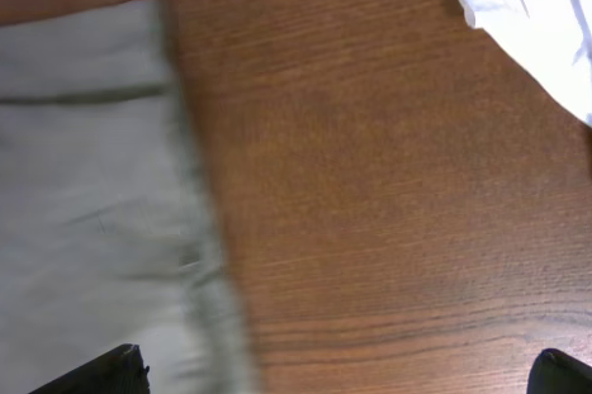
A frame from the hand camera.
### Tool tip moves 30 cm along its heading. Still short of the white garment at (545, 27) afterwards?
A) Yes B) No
B)

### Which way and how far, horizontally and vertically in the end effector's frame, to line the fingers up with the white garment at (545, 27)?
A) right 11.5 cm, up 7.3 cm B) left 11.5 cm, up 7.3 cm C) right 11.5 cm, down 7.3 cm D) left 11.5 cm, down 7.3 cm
A)

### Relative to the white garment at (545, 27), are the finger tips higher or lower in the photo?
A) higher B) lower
B)

